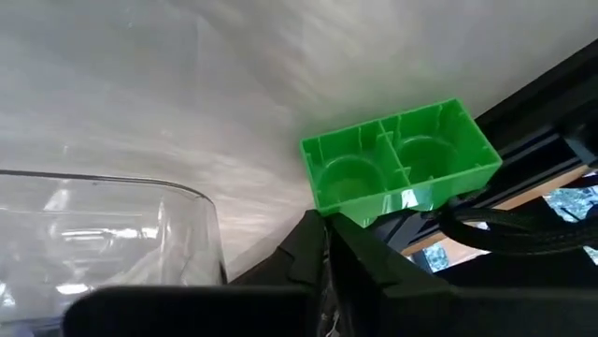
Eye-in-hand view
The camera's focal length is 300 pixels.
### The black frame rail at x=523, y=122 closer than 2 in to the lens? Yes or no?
No

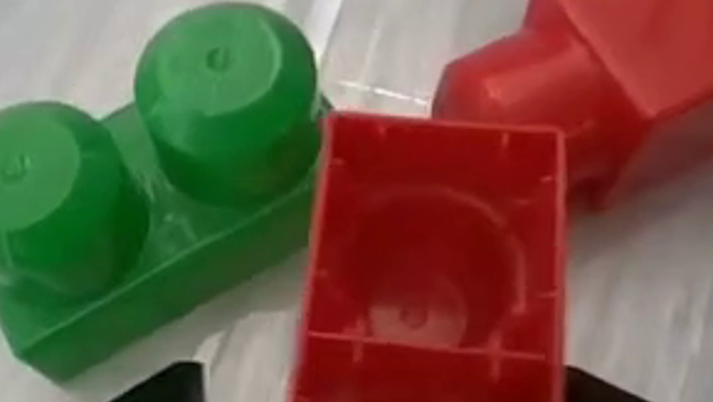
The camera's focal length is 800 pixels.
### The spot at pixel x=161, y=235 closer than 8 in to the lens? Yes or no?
Yes

